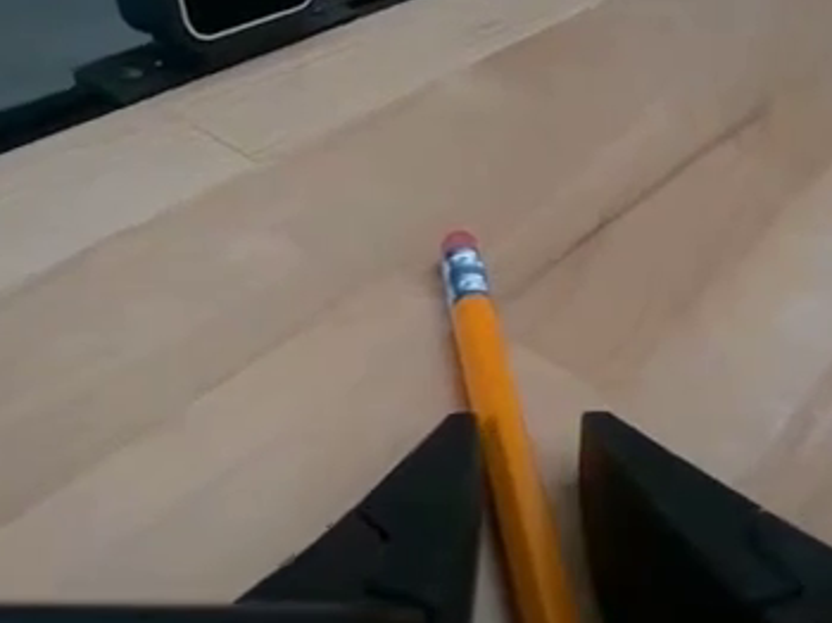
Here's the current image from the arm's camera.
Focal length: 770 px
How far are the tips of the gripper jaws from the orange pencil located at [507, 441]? about 0.7 cm
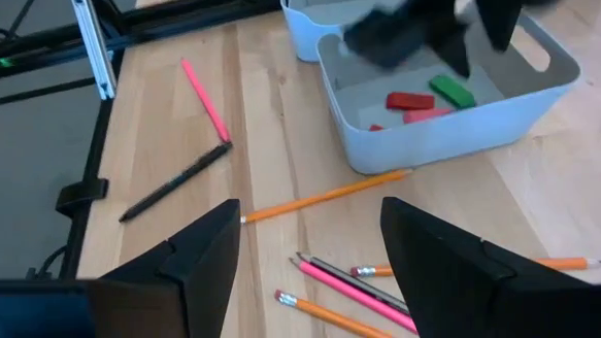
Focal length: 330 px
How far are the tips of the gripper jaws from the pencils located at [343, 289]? about 19.3 cm
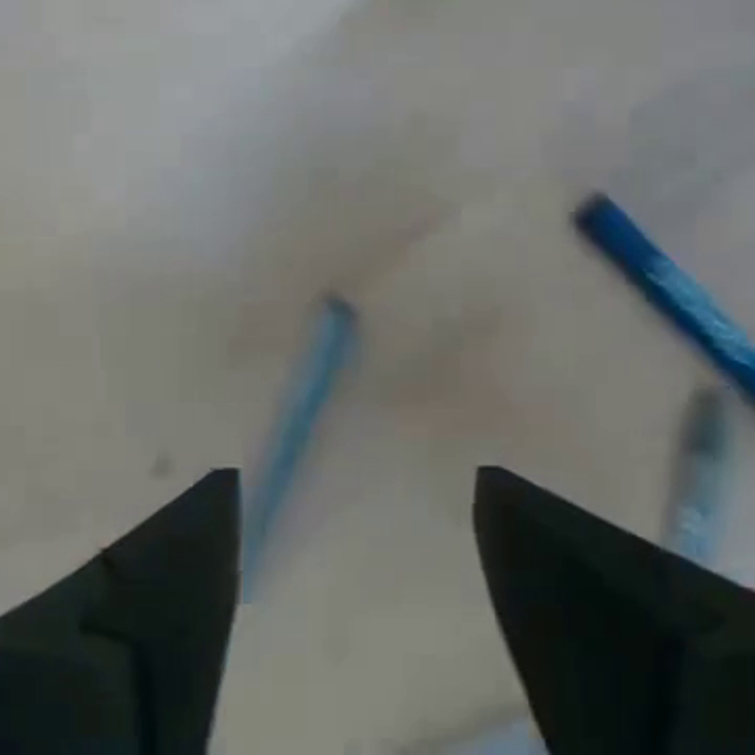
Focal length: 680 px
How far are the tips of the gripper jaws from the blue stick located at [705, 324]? about 9.7 cm
